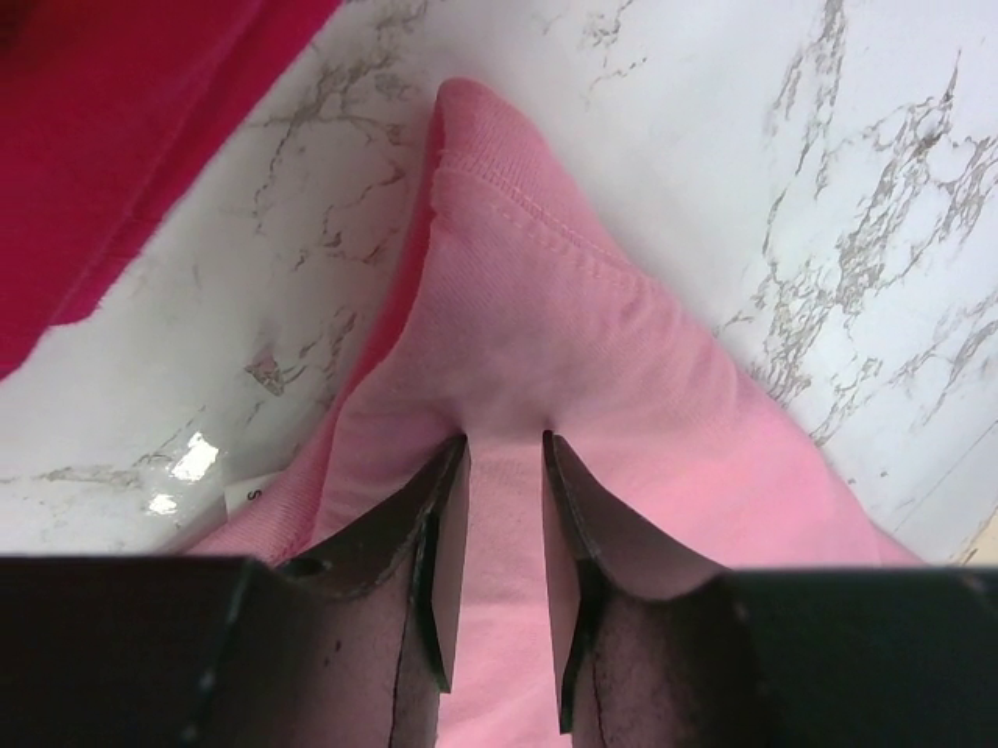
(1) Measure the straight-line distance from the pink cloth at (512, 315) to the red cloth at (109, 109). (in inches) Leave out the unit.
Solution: 3.3
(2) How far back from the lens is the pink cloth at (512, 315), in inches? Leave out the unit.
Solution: 5.1
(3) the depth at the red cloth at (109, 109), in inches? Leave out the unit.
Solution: 2.1
